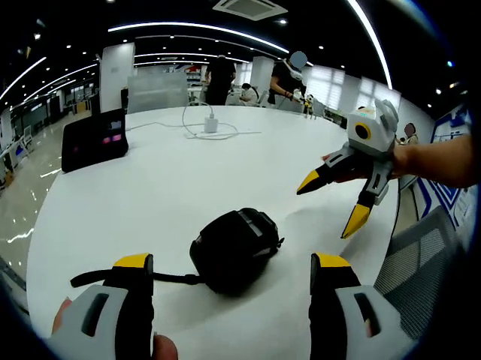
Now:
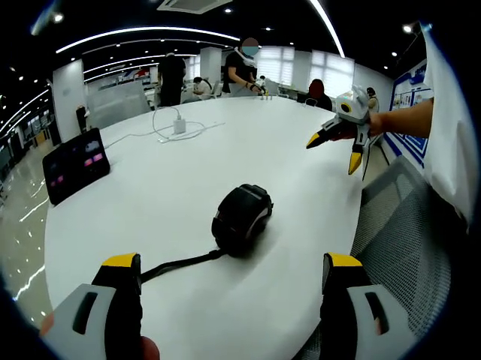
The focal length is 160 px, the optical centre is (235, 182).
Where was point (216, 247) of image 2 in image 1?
[195, 272]
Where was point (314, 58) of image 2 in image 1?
[363, 85]
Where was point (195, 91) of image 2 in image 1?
[242, 98]
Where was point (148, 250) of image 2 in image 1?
[126, 248]
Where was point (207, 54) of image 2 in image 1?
[260, 63]
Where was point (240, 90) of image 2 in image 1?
[283, 102]
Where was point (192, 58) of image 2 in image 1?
[245, 65]
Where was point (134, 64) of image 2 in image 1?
[187, 59]
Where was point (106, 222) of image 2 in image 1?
[101, 204]
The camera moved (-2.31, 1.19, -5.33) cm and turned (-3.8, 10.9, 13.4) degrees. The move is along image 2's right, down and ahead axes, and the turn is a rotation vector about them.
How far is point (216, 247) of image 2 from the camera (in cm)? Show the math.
Match in image 1: (195, 272)
Lens distortion: too large to triangulate
Estimated depth: about 21.5 cm
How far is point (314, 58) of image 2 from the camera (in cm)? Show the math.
Match in image 1: (363, 85)
Lens distortion: too large to triangulate
Estimated depth: about 341.5 cm
